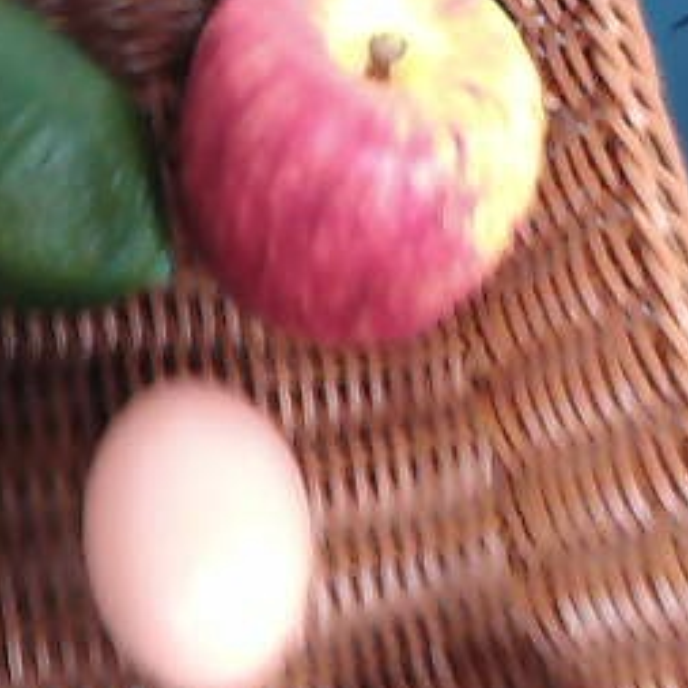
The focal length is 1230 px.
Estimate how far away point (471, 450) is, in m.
0.29
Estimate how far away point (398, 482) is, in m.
0.28
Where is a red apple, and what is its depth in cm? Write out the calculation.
Position in the image: (363, 126)
Edge pixels: (185, 104), (534, 191)
Size in pixels = √((534 − 185)² + (191 − 104)²) = 360 px
True size ≈ 6.7 cm
Distance from the camera = focal length × true size / size in pixels = 1230 × 6.7 / 360 = 22.9 cm
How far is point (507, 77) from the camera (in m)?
0.23
